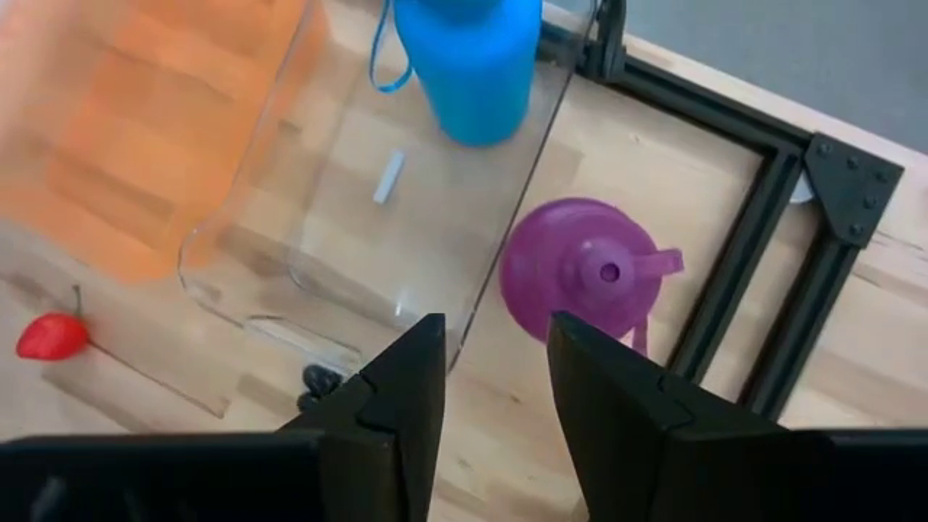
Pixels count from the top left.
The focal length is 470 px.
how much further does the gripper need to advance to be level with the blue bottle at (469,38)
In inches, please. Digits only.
6
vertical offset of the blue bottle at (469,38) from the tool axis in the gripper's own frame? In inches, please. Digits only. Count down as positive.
-3
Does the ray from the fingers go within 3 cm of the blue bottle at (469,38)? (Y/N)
N.
